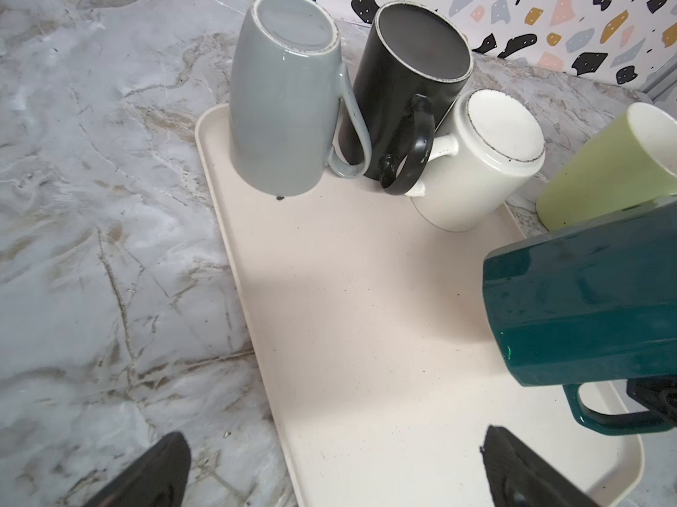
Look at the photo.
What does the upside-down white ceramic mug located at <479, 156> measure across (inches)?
2.9
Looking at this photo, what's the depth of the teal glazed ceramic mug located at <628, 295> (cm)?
13.0
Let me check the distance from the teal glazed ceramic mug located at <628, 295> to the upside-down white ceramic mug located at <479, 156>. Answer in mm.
123
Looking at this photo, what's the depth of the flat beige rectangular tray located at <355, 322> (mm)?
223
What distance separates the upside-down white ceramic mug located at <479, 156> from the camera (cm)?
21.2
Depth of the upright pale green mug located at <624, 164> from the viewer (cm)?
24.3
